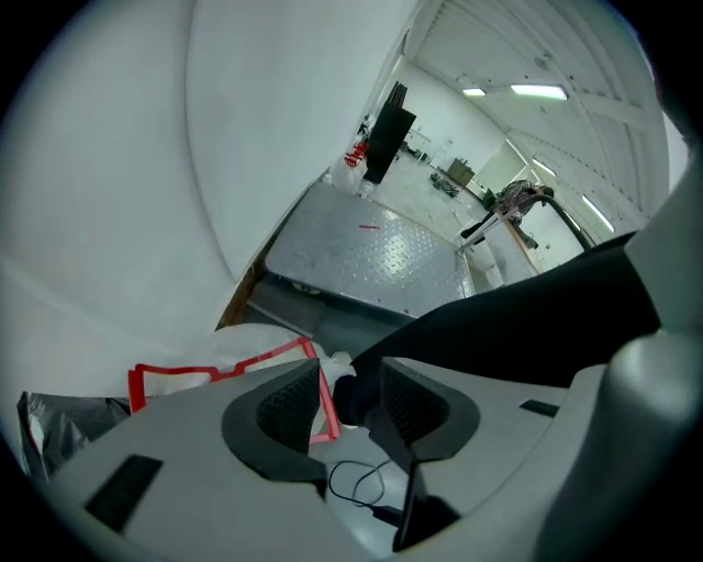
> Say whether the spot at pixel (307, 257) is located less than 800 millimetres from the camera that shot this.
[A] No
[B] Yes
B
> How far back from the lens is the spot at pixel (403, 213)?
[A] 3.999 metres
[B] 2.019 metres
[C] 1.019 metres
B
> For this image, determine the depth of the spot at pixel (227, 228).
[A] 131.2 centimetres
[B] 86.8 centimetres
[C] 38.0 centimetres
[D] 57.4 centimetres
C
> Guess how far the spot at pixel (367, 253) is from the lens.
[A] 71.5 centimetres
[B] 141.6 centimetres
A
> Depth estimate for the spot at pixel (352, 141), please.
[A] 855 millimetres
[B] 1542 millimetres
B
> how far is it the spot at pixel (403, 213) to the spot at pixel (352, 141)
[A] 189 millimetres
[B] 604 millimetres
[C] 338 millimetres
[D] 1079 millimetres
D
